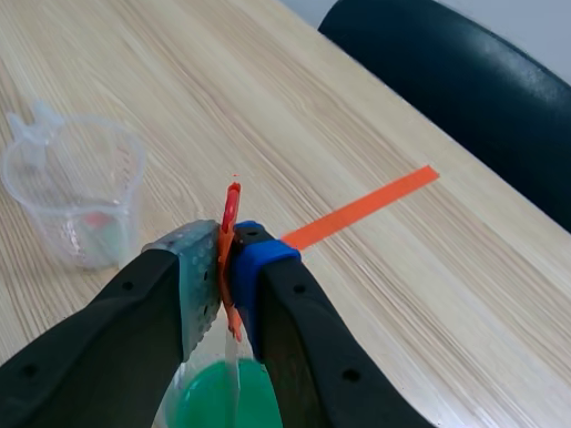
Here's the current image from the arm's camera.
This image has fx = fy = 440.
Is pixel 171,48 or pixel 465,242 the nearer one? Answer in JSON.

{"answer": "pixel 465,242"}

Looking at this photo, what's the depth of pixel 75,134 (cm)? No need to be exact. Answer in JSON.

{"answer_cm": 32}

what is distance between pixel 149,195 and pixel 465,242
Give it in cm. No need to be exact. Answer in JSON.

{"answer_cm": 30}

Looking at this photo, is pixel 149,195 farther from the camera than pixel 467,185? Answer in JSON.

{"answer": false}

